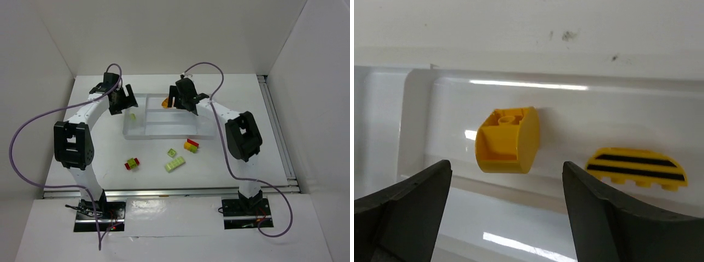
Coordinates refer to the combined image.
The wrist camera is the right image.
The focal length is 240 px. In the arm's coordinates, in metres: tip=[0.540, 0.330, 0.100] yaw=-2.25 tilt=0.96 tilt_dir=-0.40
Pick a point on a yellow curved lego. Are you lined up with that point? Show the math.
Yellow curved lego: at (508, 141)
Going straight down, the gripper lands at: (515, 164)
Gap right in the image ≈ -0.005 m
Gap up in the image ≈ 0.015 m
Image right, in the arm's axes = (cos(yaw), sin(yaw)) = (cos(-2.25), sin(-2.25)) = (-0.628, -0.778)
Image up, in the arm's axes = (-sin(yaw), cos(yaw)) = (0.778, -0.628)
Move = gap right * image right + gap up * image up = -0.005 * (-0.628, -0.778) + 0.015 * (0.778, -0.628) = (0.015, -0.006) m
Goal = tip + move = (0.540, 0.330) + (0.015, -0.006) = (0.555, 0.324) m
Length of the move = sqrt(0.015^2 + (-0.006)^2) = 0.016 m
Lined up (within 0.02 m)? 0.016 < 0.02, so yes
